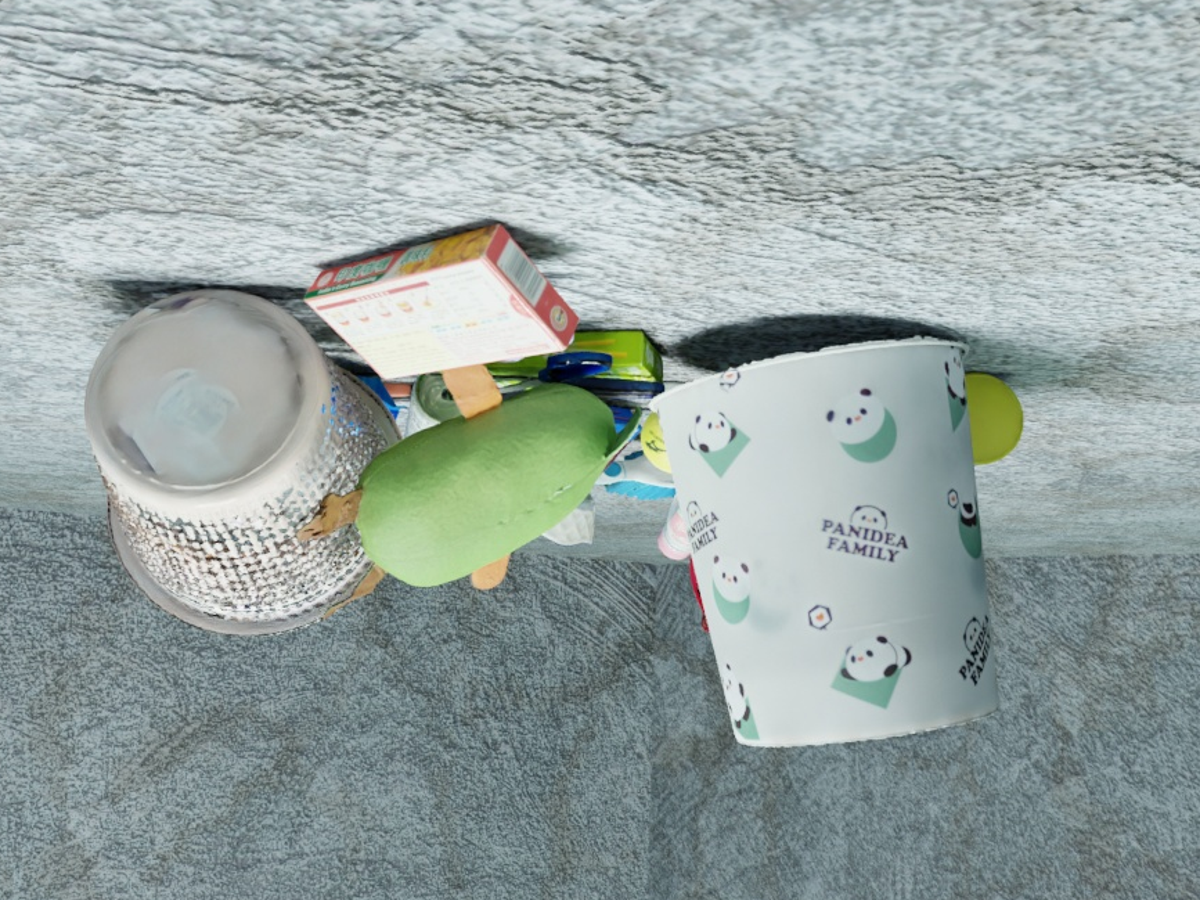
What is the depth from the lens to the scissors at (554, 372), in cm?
90.3
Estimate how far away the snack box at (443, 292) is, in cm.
72.7
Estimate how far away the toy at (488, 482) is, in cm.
85.8
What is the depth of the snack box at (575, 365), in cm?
93.8
